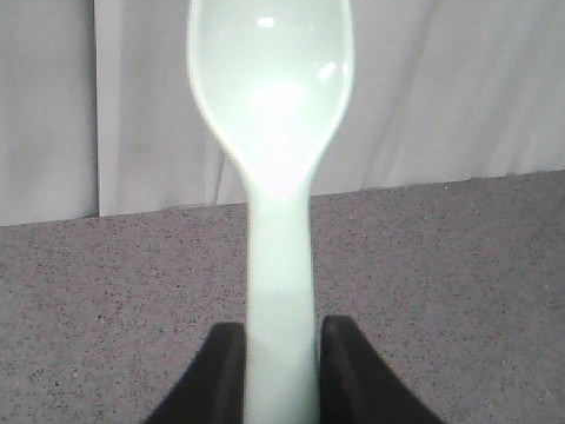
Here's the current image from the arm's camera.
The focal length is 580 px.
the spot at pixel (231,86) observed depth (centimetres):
13
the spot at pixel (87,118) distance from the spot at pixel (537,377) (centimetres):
51
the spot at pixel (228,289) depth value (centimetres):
60
